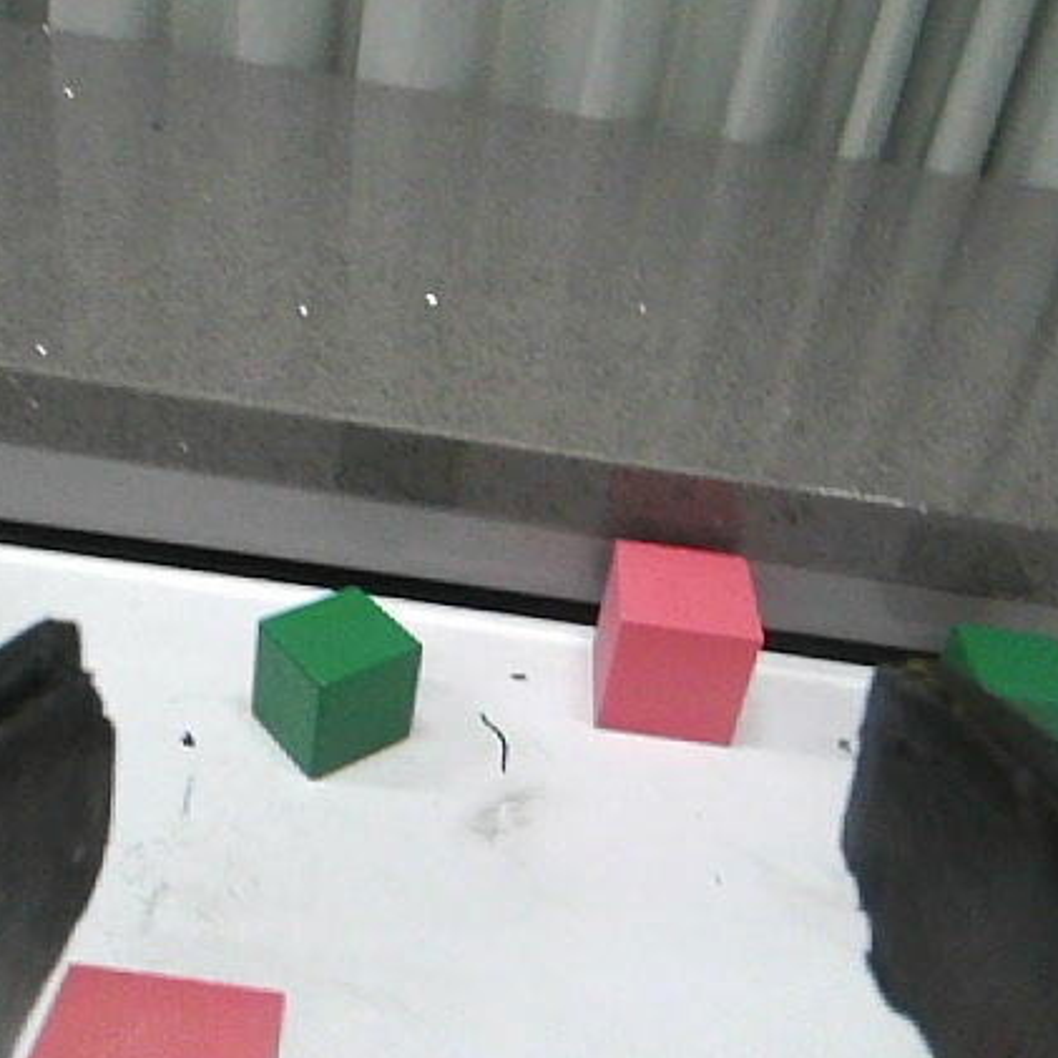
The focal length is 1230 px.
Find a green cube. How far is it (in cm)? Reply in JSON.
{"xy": [335, 664], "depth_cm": 47.1}
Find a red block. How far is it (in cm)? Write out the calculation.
Position in the image: (682, 624)
Edges: (664, 736), (691, 552)
Span in pixels = sqrt((691 - 664)**2 + (736 - 552)**2) = 186 px
Actual span ~ 8.1 cm
Distance = focal length * actual span / span in pixels = 1230 * 8.1 / 186 = 53.6 cm
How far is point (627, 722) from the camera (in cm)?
53.0
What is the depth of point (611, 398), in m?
0.603
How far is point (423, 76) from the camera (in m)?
1.115
